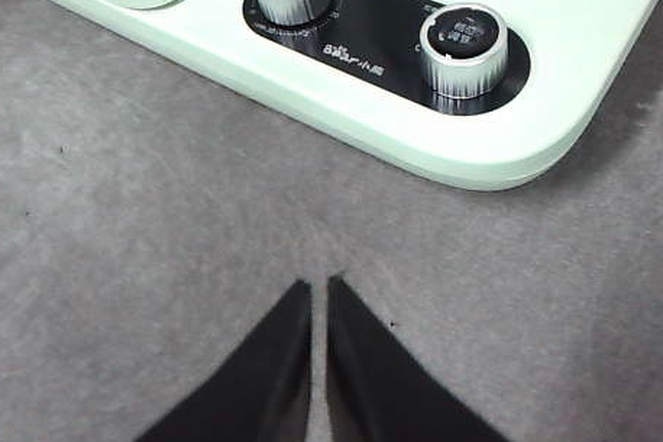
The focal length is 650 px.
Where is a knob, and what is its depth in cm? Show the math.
Position in the image: (463, 38)
Endpoints: (463, 3), (463, 97)
Span in pixels = 97 − 3 = 94 px
Actual span ≈ 3.7 cm
Depth = focal length × actual span / span in pixels = 650 × 3.7 / 94 = 25.6 cm
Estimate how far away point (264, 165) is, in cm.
32.4
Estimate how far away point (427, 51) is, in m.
0.250
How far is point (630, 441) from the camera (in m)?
0.231
